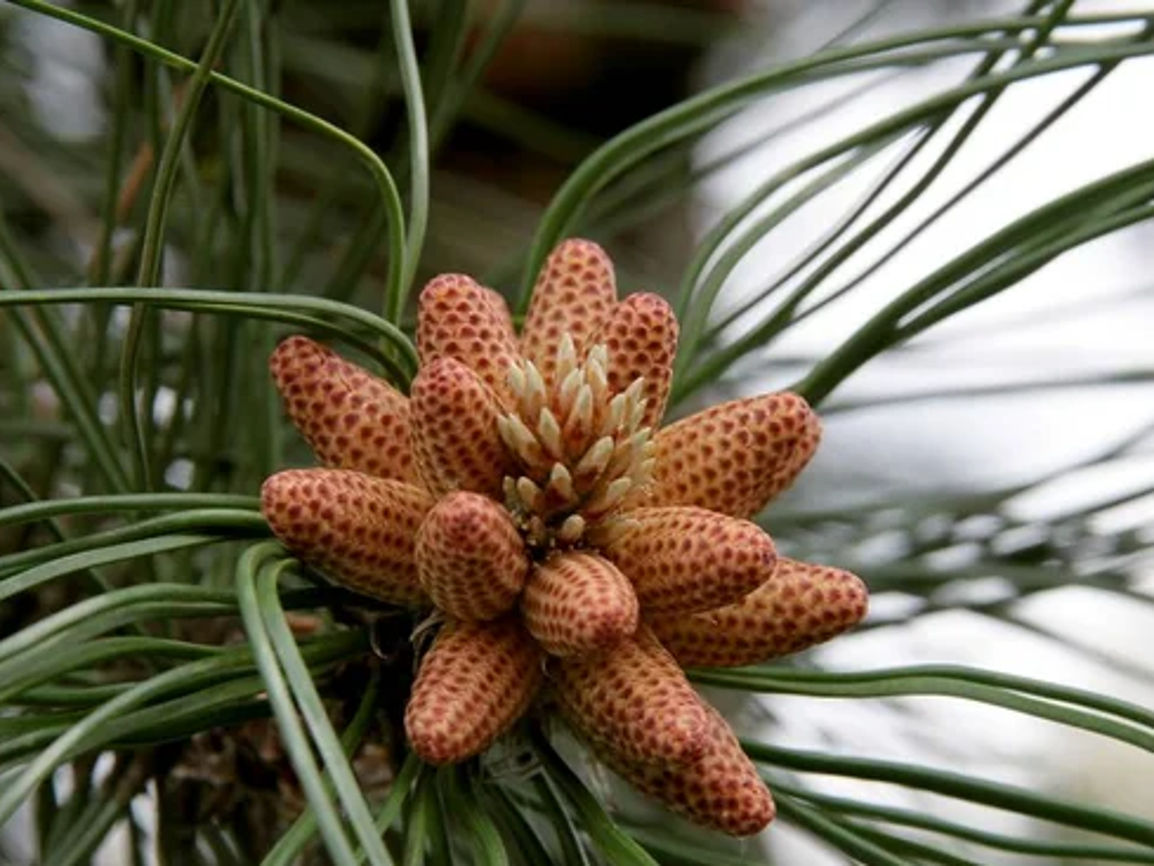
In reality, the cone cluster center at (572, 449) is 1.5 centimetres wide.
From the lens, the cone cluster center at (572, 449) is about 26.9 centimetres away.
